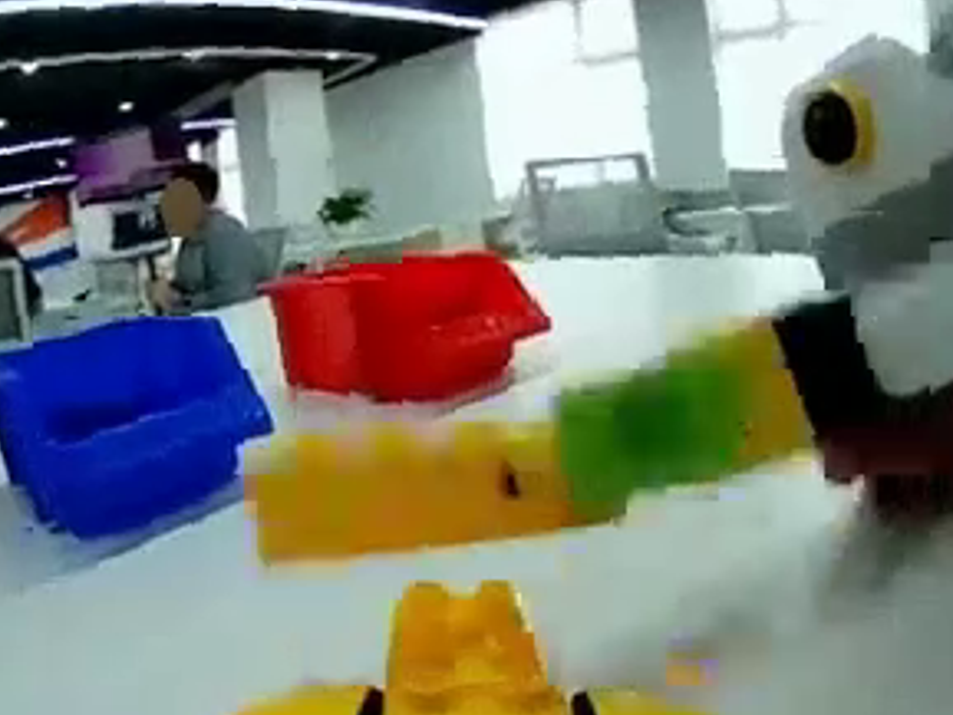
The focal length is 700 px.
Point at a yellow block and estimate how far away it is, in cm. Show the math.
Location: (390, 489)
Edges: (251, 504), (559, 470)
Size in pixels = √((559 − 251)² + (504 − 470)²) = 310 px
True size ≈ 5.1 cm
Distance from the camera = focal length × true size ÷ size in pixels = 700 × 5.1 ÷ 310 = 11.5 cm
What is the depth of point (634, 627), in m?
0.173
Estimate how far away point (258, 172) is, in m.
5.905
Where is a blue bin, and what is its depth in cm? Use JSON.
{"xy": [77, 397], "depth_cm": 38.6}
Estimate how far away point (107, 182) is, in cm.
307.1
